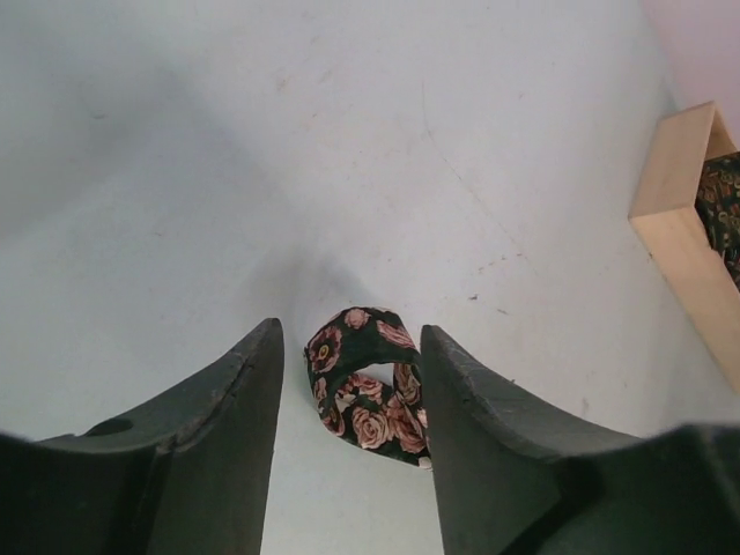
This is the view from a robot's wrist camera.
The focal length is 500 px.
I need the actual distance from the spot at pixel column 28, row 422 to the spot at pixel column 216, row 456, not the on-screen one. Roughly is fine. Say it as you would aloud.
=> one hundred thirty-six millimetres
Is the spot at pixel column 465, row 74 set back farther from the camera than the spot at pixel column 28, row 422?
=> yep
distance from camera to the spot at pixel column 49, row 61? Roughly is fine. Say it as you would aloud.
=> one hundred eighty-eight millimetres
Which sits closer to the camera, the spot at pixel column 671, row 357 or the spot at pixel column 216, row 456, in this frame?
=> the spot at pixel column 216, row 456
Given the spot at pixel column 500, row 56 and the spot at pixel column 369, row 486, return the one farther from the camera.
=> the spot at pixel column 500, row 56
